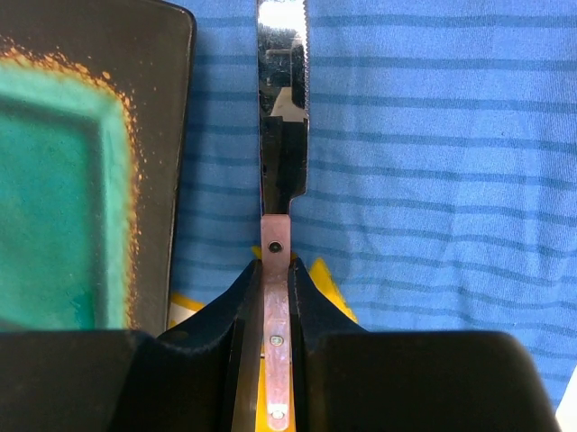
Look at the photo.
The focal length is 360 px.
Distance from the fingertips to the knife: 90 mm.
The left-right offset of the cloth near 435,211 with respect to the end effector is 57 mm right.
